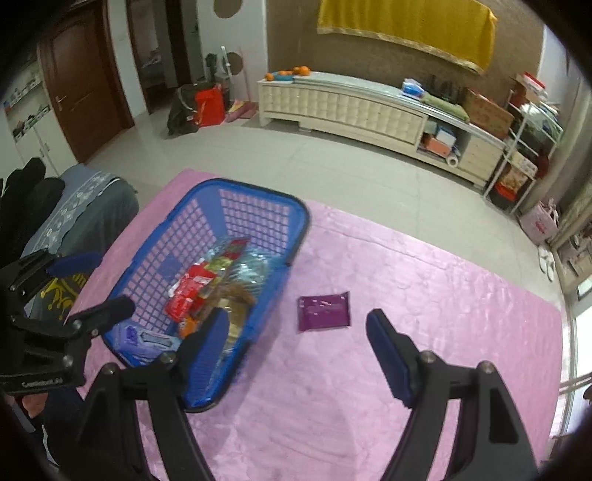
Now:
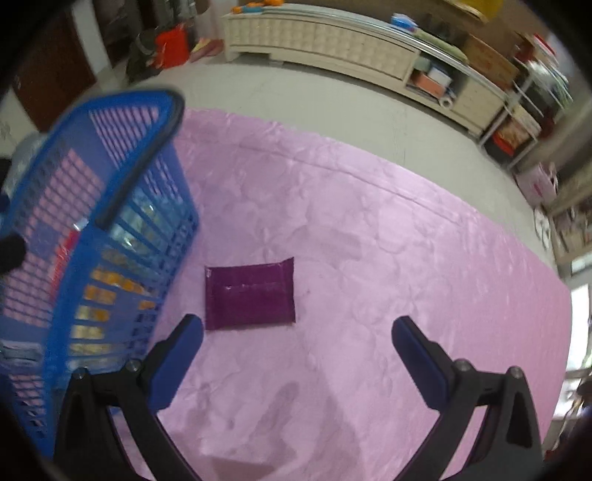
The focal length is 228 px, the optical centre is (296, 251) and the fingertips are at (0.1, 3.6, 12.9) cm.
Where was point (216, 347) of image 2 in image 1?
[304, 341]
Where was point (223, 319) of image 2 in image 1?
[309, 325]
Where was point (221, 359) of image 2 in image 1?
[306, 348]
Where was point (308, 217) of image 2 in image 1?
[354, 269]
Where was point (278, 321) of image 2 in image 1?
[340, 326]
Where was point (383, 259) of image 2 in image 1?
[397, 292]
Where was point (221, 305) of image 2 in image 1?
[308, 317]
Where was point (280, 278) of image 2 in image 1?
[341, 303]
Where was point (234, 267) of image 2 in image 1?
[315, 296]
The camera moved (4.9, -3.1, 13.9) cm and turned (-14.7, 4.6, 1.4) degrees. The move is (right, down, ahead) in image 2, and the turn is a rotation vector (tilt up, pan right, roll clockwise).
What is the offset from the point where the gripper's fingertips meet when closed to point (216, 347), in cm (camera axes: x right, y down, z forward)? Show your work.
In image 1: (304, 341)
Lens distortion: too large to triangulate
Estimated depth ≈ 15.3 cm
Right of the camera ≈ -6.0 cm
Down from the camera ≈ 7.2 cm
Offset = (right, down, depth) - fingertips = (-6.0, 7.2, 15.3) - (0.1, 3.6, 12.9) = (-6.1, 3.6, 2.4) cm
Would closing now pinch that exact spot? no
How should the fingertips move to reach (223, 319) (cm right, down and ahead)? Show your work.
In image 1: (309, 325)
Lens distortion: too large to triangulate
Estimated depth ≈ 15.3 cm
Right of the camera ≈ -5.3 cm
Down from the camera ≈ 4.9 cm
Offset = (right, down, depth) - fingertips = (-5.3, 4.9, 15.3) - (0.1, 3.6, 12.9) = (-5.4, 1.3, 2.4) cm
Would closing now pinch that exact spot? no
